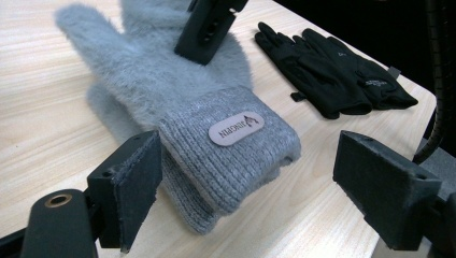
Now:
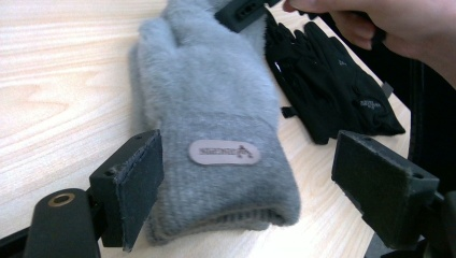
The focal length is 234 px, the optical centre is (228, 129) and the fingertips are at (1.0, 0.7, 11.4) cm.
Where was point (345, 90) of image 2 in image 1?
[349, 75]
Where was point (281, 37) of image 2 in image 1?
[280, 41]
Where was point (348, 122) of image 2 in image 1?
[355, 97]
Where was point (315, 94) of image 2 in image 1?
[320, 80]
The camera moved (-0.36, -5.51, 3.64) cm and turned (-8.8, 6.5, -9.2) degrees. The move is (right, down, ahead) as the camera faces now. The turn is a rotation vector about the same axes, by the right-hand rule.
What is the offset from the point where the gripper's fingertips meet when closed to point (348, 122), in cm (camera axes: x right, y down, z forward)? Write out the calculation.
In image 1: (355, 97)
Lens distortion: small
Without the rotation = (355, 97) rotated by (8.8, -6.5, 9.2) degrees = (331, 81)
Shift in y = 81 - 122 = -41 px
Pixels from centre = 81 - 129 = -48 px
Depth = (focal length × move down - pixels from centre × move ahead) / shift = (234 × (-5.51) - (-48) × 3.64) / (-41) = (-1289.34 - (-174.72)) / (-41) = -1114.62 / (-41) = 27.2 cm
Right of the camera ≈ 14.1 cm
Down from the camera ≈ -0.8 cm
From the fingertips = (right, down, depth) - fingertips = (14.1, -0.8, 27.2) - (1.0, 0.7, 11.4) = (13.1, -1.5, 15.8) cm
Between the fingers? no
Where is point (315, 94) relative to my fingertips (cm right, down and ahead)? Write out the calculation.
In image 1: (320, 80)
Lens distortion: small
Without the rotation = (320, 80) rotated by (8.8, -6.5, 9.2) degrees = (303, 57)
Shift in y = 57 - 94 = -37 px
Pixels from centre = 57 - 129 = -72 px
Depth = (focal length × move down - pixels from centre × move ahead) / shift = (234 × (-5.51) - (-72) × 3.64) / (-37) = (-1289.34 - (-262.08)) / (-37) = -1027.26 / (-37) = 27.8 cm
Right of the camera = (x - centre x) × depth / focal length = (315 - 228) × 27.8 / 234 = 10.3 cm
Down from the camera = (y - centre y) × depth / focal length = (94 - 129) × 27.8 / 234 = -4.2 cm
From the fingertips = (right, down, depth) - fingertips = (10.3, -4.2, 27.8) - (1.0, 0.7, 11.4) = (9.3, -4.9, 16.4) cm
Between the fingers? no
